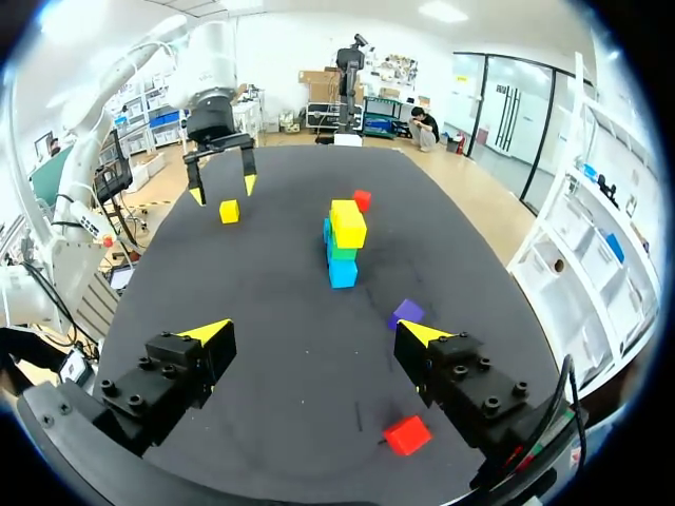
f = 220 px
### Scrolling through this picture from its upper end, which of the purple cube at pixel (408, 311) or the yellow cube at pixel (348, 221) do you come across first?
The yellow cube

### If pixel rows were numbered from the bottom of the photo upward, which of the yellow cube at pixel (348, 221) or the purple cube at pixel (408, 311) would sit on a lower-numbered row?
The purple cube

